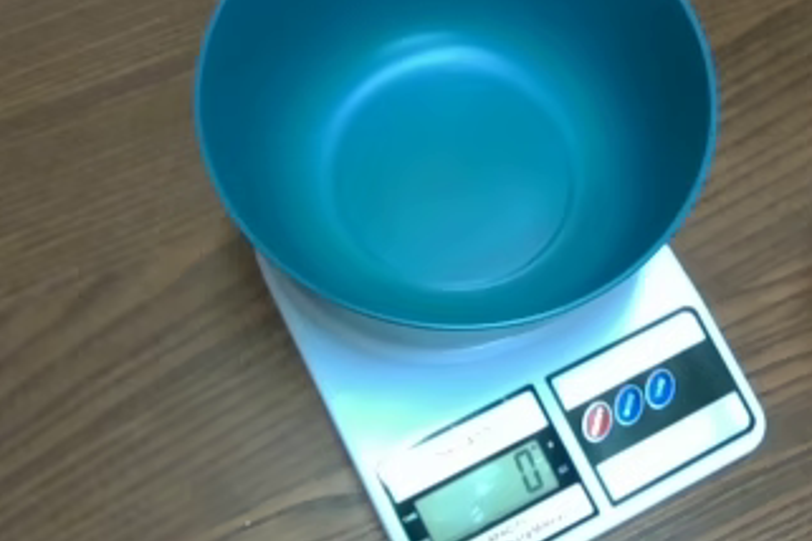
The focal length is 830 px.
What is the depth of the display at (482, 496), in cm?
31.5
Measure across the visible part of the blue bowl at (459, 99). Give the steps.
Physical span ≈ 16.7 cm
Opposite edges: (196, 111), (714, 111)
Span in pixels = 714 − 196 = 518 px
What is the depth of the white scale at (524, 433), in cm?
33.3
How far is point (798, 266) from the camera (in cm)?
36.5
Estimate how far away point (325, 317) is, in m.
0.317
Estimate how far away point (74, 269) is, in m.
0.350
